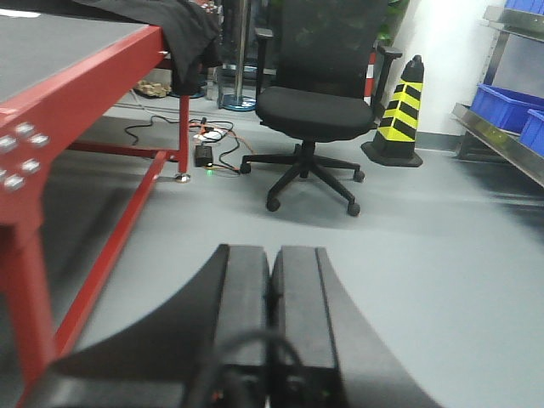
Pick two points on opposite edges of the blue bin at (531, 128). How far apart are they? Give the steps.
Real size ≈ 18.5 cm
Edges: (531, 110), (531, 149)
Size in pixels = 149 - 110 = 39 px
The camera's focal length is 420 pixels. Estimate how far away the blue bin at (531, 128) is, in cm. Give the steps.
Depth = focal length * real size / size in pixels = 420 * 18.5 / 39 = 199.2 cm
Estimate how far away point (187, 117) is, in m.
1.939
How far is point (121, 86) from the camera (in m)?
0.885
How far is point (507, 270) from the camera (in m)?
1.685
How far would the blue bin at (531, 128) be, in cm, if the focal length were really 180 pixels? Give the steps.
Depth = focal length * real size / size in pixels = 180 * 18.5 / 39 = 85.4 cm
